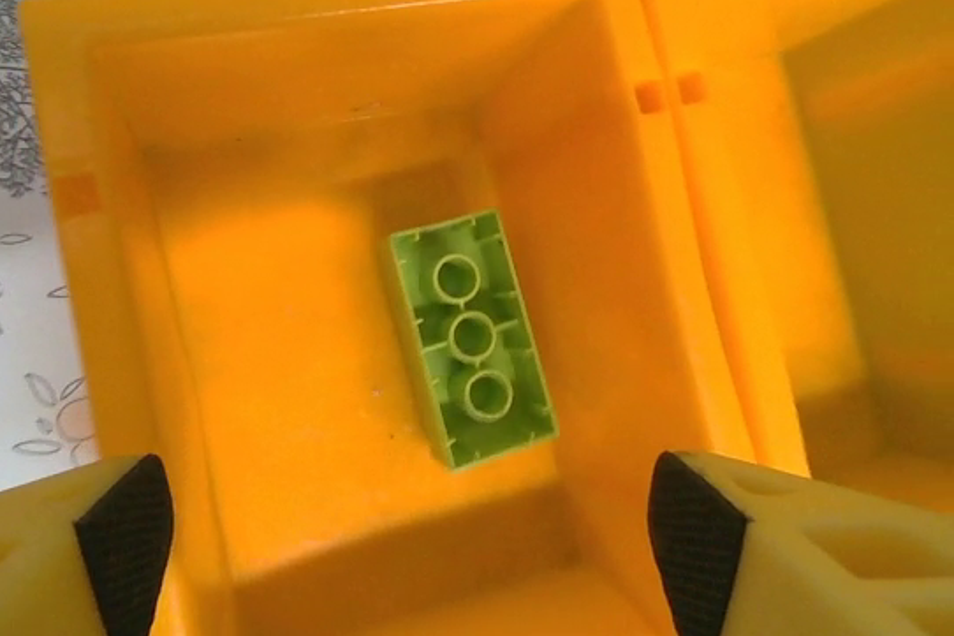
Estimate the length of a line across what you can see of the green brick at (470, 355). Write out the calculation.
Real size ≈ 6.3 cm
Opposite edges: (435, 223), (498, 455)
Apparent size = √((498 − 435)² + (455 − 223)²) = 240 px
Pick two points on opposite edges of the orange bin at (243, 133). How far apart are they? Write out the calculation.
Real size ≈ 11.6 cm
Opposite edges: (87, 372), (699, 264)
Apparent size = √((699 − 87)² + (372 − 264)²) = 621 px
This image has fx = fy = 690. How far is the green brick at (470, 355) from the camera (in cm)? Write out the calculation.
Distance = focal length × real size / apparent size = 690 × 6.3 / 240 = 18.1 cm
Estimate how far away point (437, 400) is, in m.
0.178
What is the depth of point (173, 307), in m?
0.182
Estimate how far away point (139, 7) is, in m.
0.121
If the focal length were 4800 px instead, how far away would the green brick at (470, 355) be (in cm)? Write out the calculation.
Distance = focal length × real size / apparent size = 4800 × 6.3 / 240 = 126.0 cm
